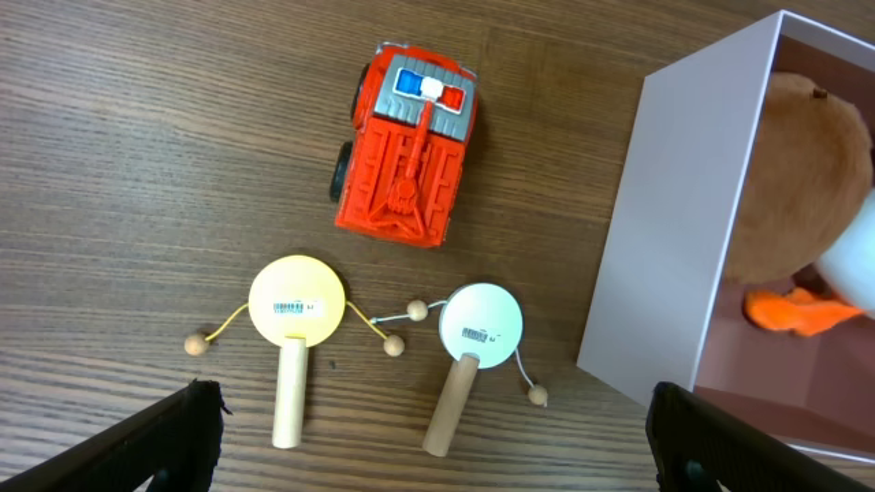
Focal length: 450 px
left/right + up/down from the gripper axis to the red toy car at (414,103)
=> Left by 0.9 cm and up by 4.4 cm.
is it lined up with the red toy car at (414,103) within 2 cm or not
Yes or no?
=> No.
